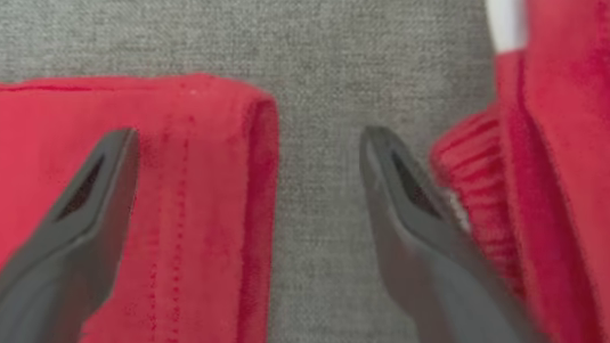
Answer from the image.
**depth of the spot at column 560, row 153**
0.075 m

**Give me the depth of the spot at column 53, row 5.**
0.120 m

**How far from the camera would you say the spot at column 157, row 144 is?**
0.110 m

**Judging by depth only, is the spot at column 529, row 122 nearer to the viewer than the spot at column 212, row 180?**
yep

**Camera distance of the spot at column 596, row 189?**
0.075 m

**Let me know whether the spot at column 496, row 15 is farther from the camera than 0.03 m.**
yep

